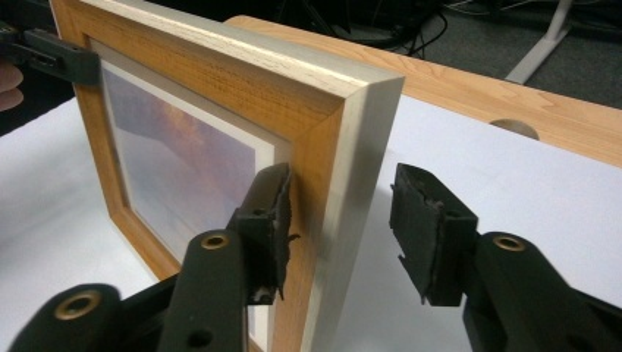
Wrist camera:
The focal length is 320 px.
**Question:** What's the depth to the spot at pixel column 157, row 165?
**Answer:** 20.5 cm

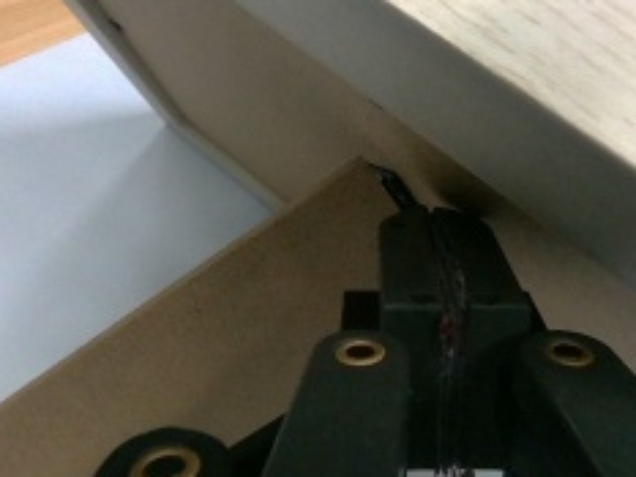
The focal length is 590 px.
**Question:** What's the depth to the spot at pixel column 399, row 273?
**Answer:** 8.7 cm

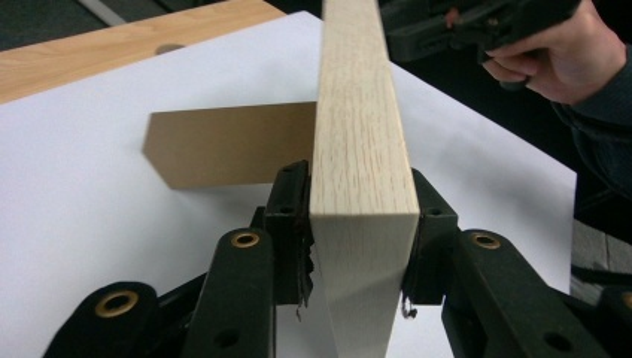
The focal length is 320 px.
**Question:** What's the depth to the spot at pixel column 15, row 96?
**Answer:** 30.0 cm

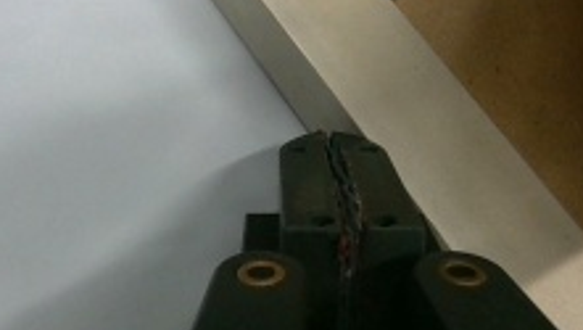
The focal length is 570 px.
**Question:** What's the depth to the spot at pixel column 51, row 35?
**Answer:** 14.6 cm

